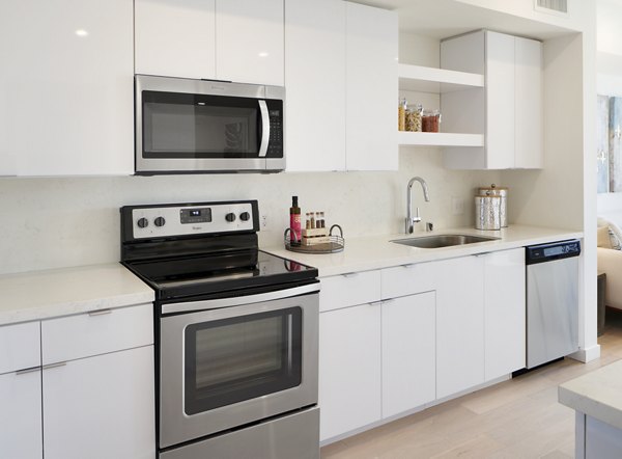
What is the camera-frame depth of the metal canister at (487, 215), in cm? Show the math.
Edge pixels: (487, 195), (487, 230)
True size across the line of sight ~ 24.2 cm
Size in the image = 230 - 195 = 35 px
Focal length ~ 530 px
Depth = focal length * true size / size in the image = 530 * 24.2 / 35 = 366.5 cm
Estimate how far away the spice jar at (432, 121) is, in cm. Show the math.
Edge pixels: (431, 110), (431, 132)
True size across the line of sight ~ 13.9 cm
Size in the image = 132 - 110 = 22 px
Depth = focal length * true size / size in the image = 530 * 13.9 / 22 = 334.9 cm
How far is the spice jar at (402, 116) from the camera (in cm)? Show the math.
Edge pixels: (402, 98), (401, 131)
True size across the line of sight ~ 19.5 cm
Size in the image = sqrt((402 - 401)**2 + (131 - 98)**2) = 33 px
Depth = focal length * true size / size in the image = 530 * 19.5 / 33 = 313.2 cm
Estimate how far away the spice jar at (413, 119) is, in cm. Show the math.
Edge pixels: (414, 104), (414, 131)
True size across the line of sight ~ 16.7 cm
Size in the image = 131 - 104 = 27 px
Depth = focal length * true size / size in the image = 530 * 16.7 / 27 = 327.8 cm
